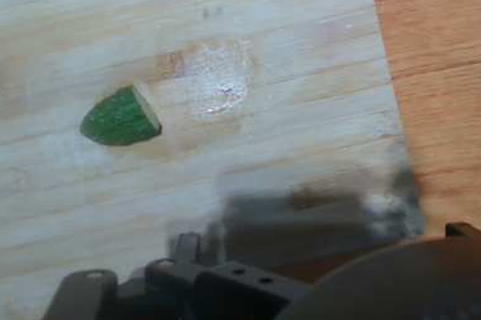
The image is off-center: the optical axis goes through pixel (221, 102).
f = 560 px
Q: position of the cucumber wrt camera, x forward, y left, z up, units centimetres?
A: (37.5, 6.7, -1.4)
